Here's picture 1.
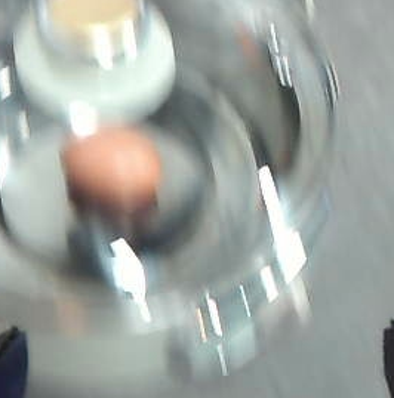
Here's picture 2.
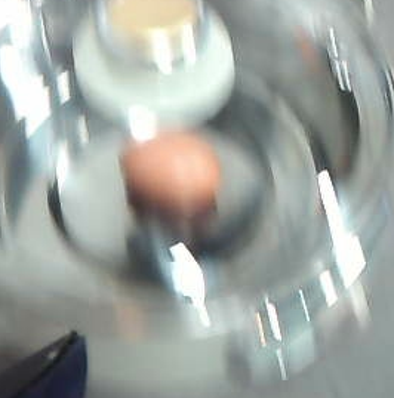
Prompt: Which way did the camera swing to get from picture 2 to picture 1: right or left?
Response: Right

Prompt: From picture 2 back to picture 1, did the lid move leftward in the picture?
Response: Yes

